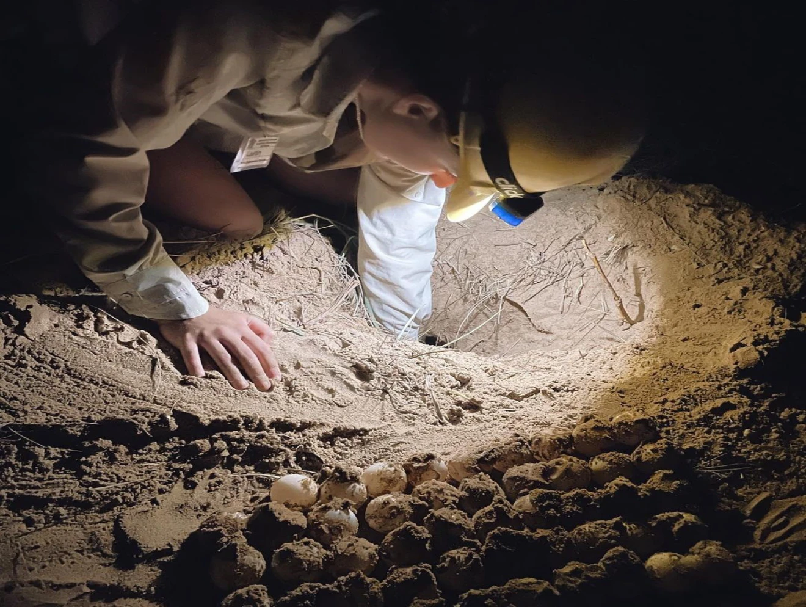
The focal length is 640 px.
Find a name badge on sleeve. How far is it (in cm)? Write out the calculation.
Location: (254, 153)
Edges: (229, 170), (278, 137)
Size in the image = √((278 - 229)² + (170 - 137)²) = 59 px
Actual size ≈ 7.9 cm
Depth = focal length · actual size / size in the image = 640 · 7.9 / 59 = 85.7 cm
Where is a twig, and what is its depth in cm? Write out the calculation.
Location: (609, 285)
Edges: (583, 238), (631, 325)
Size in the image = √((631 - 583)² + (325 - 238)²) = 99 px
Actual size ≈ 17.1 cm
Depth = focal length · actual size / size in the image = 640 · 17.1 / 99 = 110.5 cm
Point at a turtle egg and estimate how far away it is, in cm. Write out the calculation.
Location: (343, 488)
Edges: (320, 487), (366, 488)
Size in the image = √((366 - 320)² + (488 - 487)²) = 46 px
Actual size ≈ 4.9 cm
Depth = focal length · actual size / size in the image = 640 · 4.9 / 46 = 68.2 cm
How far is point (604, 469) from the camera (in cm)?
69.1
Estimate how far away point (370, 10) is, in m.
0.737
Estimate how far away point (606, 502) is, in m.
0.660
